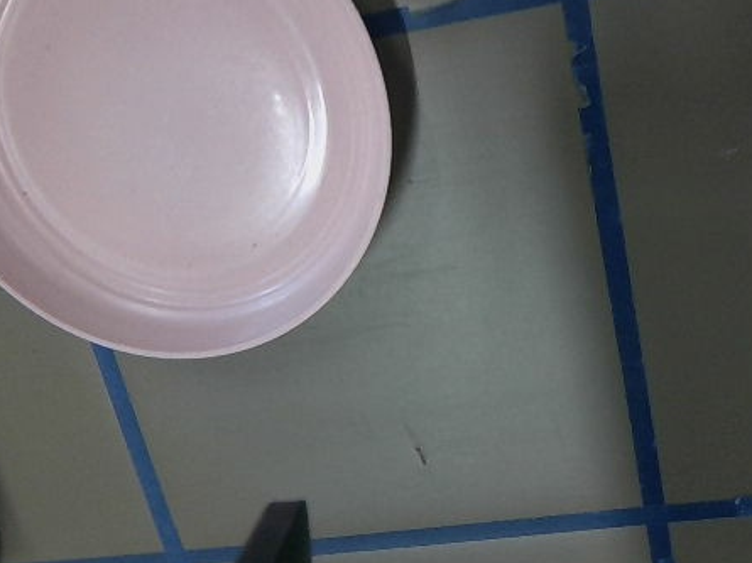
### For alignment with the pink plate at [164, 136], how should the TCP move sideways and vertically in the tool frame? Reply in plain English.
148 mm to the left and 79 mm up in the gripper's frame.

